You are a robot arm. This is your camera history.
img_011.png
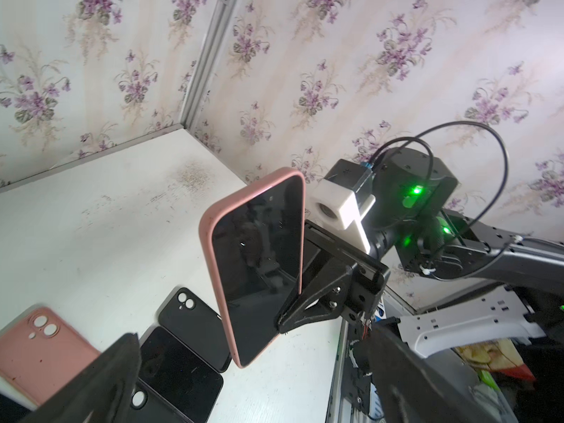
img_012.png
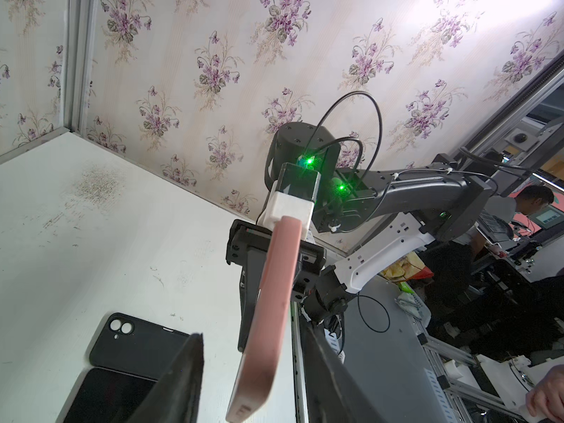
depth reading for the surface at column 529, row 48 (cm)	62.4
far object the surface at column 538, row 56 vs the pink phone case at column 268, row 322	surface at column 538, row 56
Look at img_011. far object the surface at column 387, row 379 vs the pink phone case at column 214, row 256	pink phone case at column 214, row 256
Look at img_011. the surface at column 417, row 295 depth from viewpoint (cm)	86.4
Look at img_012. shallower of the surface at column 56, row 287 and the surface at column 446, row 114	surface at column 56, row 287
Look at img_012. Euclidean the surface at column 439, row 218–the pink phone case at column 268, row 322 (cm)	46.7
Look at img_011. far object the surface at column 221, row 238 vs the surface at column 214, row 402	surface at column 214, row 402
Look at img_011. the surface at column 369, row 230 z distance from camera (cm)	28.2
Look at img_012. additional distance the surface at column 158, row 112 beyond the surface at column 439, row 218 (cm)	20.2
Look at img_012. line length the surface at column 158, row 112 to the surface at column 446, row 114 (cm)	81.3
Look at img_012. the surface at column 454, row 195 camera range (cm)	40.8
